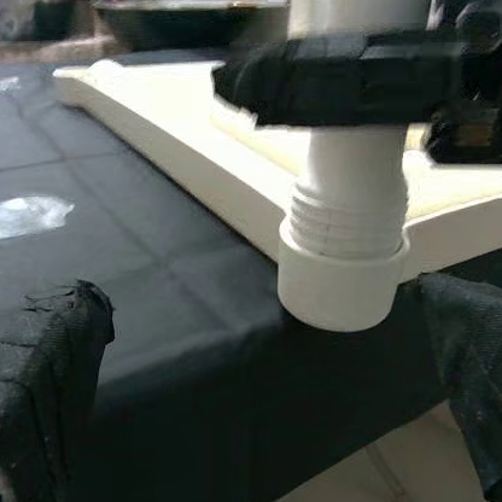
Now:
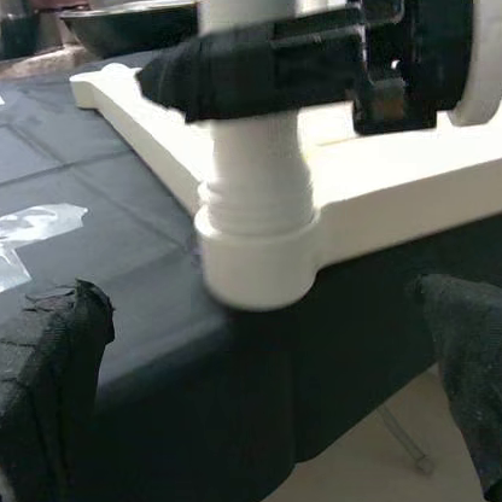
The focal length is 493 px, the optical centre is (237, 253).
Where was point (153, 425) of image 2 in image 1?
[93, 451]
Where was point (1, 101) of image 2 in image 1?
[18, 85]
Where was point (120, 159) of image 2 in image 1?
[119, 160]
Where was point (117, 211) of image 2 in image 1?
[103, 213]
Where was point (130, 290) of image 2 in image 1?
hidden
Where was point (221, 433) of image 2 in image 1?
[168, 466]
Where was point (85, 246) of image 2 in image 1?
[61, 247]
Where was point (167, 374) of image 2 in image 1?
[113, 400]
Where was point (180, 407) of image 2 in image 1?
[125, 435]
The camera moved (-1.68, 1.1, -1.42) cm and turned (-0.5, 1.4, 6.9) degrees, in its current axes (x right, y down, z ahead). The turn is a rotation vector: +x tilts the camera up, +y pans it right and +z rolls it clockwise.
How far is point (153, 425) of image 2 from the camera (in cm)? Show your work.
Match in image 1: (93, 451)
Lens distortion: small
With the camera's turn undone = (93, 451) rotated by (0.5, -1.4, -6.9) degrees = (105, 464)
Disparity in x = 105 - 153 = -48 px
Pixels from centre = 105 - 237 = -132 px
Depth = (focal length * move right - pixels from centre * move ahead) / disparity = (493 * (-1.68) - (-132) * (-1.42)) / (-48) = (-828.24 - 187.44) / (-48) = -1015.68 / (-48) = 21.2 cm
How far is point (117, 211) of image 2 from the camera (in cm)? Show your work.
Match in image 1: (103, 213)
Lens distortion: small
With the camera's turn undone = (103, 213) rotated by (0.5, -1.4, -6.9) degrees = (86, 226)
Disparity in x = 86 - 117 = -31 px
Pixels from centre = 86 - 237 = -151 px
Depth = (focal length * move right - pixels from centre * move ahead) / disparity = (493 * (-1.68) - (-151) * (-1.42)) / (-31) = (-828.24 - 214.42) / (-31) = -1042.66 / (-31) = 33.6 cm
